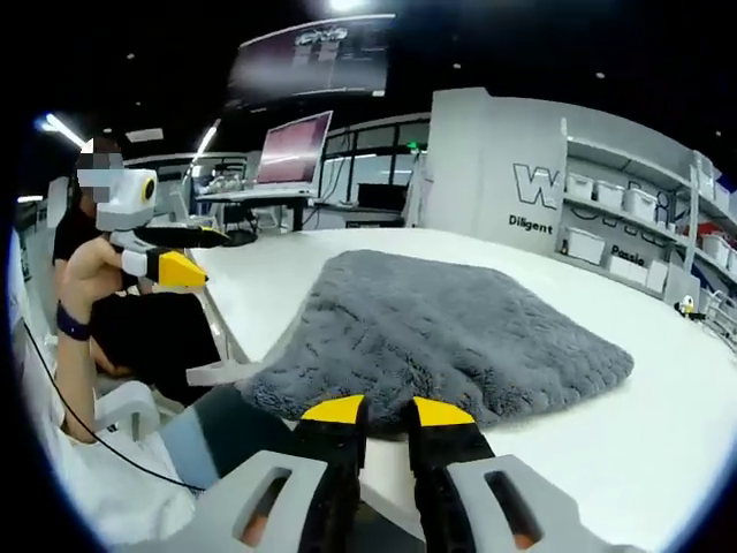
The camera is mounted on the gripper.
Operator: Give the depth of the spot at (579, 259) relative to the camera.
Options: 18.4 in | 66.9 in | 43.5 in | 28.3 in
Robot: 66.9 in
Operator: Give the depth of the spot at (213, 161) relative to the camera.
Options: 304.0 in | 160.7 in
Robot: 160.7 in
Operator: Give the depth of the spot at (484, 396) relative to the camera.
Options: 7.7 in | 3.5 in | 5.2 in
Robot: 5.2 in
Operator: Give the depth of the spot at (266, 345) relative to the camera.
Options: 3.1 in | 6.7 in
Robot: 6.7 in
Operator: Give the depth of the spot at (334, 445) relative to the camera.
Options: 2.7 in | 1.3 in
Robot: 2.7 in
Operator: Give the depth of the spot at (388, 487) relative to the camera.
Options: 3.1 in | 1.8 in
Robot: 3.1 in
